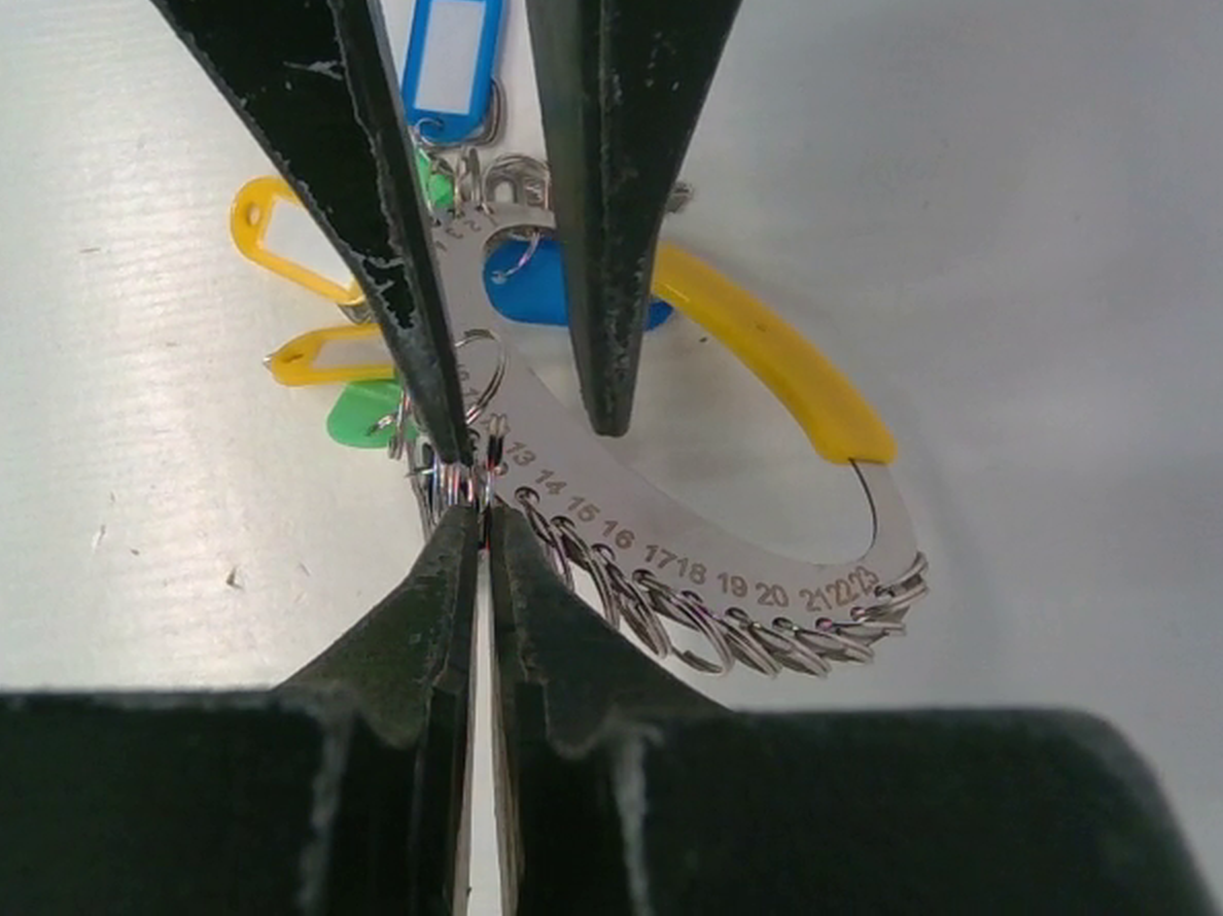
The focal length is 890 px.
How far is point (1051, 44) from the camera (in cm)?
22.2
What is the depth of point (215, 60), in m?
0.08
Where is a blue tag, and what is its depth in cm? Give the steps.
Location: (458, 5)
Endpoints: (411, 43), (495, 55)
Apparent size = sqrt((495 - 411)^2 + (55 - 43)^2) = 85 px
Real size ≈ 2.2 cm
Distance = focal length * real size / apparent size = 890 * 2.2 / 85 = 23.0 cm
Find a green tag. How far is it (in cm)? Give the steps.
Location: (367, 402)
Endpoints: (353, 447), (370, 382)
Apparent size = sqrt((370 - 353)^2 + (447 - 382)^2) = 67 px
Real size ≈ 1.8 cm
Distance = focal length * real size / apparent size = 890 * 1.8 / 67 = 23.9 cm
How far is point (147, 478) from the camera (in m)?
0.23
